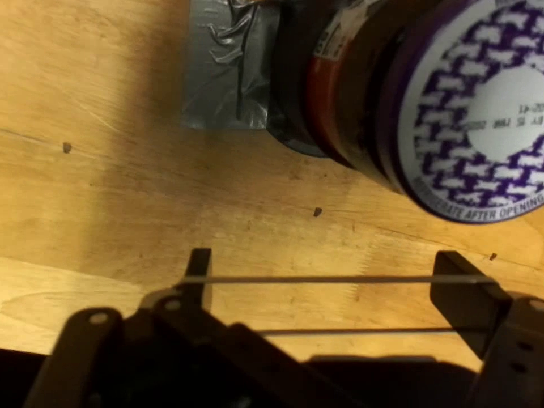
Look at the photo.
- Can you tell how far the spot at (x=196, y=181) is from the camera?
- 24.6 centimeters
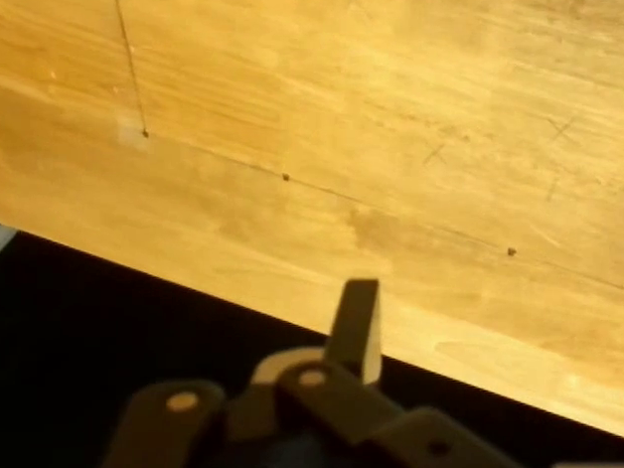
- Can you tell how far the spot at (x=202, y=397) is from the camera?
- 11.4 centimeters
